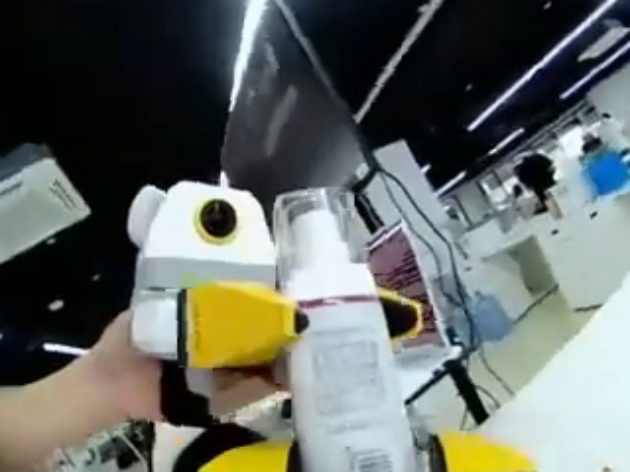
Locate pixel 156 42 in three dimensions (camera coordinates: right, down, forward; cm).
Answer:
(-93.0, -110.4, 206.4)

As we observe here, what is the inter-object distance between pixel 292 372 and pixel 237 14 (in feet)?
8.097

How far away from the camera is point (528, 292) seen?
3.488 m

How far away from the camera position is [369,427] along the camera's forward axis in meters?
0.091

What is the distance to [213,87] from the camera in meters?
2.640

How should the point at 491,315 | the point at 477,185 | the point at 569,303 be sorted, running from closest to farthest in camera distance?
the point at 569,303 → the point at 491,315 → the point at 477,185

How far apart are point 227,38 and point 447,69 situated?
7.889 ft

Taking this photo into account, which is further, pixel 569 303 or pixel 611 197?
pixel 569 303

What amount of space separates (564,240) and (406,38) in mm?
1977

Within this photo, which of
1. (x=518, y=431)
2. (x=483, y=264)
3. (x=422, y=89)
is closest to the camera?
(x=518, y=431)

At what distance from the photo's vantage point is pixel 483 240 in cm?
361.2

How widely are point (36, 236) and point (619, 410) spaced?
10.688ft

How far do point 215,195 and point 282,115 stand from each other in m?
0.488

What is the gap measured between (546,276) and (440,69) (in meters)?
2.226

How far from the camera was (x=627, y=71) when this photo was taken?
3962 millimetres

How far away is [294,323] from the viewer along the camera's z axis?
99 mm

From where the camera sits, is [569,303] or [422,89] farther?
[422,89]

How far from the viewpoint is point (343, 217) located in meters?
0.127

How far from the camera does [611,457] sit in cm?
30.9

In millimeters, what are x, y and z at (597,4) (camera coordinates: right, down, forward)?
(2937, -2600, 3186)

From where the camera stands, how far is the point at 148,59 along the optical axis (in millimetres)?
2151

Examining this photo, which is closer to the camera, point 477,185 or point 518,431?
point 518,431

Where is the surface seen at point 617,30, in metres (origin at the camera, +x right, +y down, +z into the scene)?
(3.713, -2.730, 3.738)
